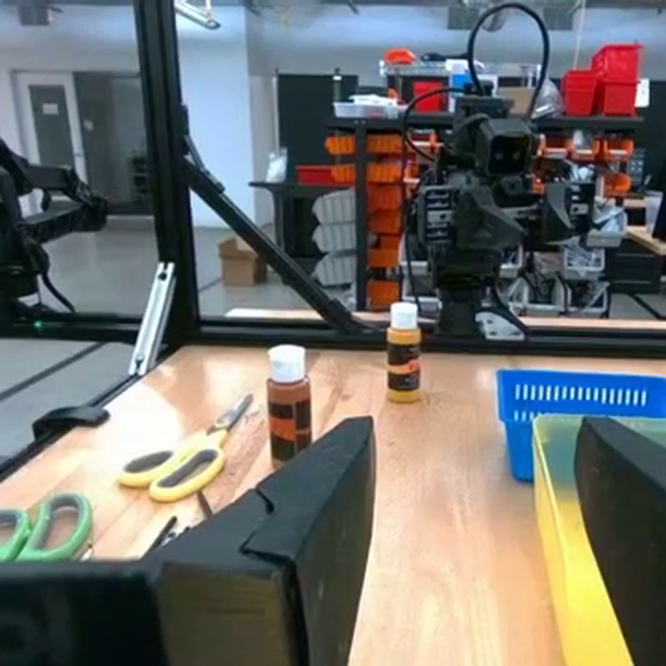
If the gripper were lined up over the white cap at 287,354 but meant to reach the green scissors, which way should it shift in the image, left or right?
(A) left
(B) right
A
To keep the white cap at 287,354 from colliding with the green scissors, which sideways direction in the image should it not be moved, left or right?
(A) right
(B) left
B
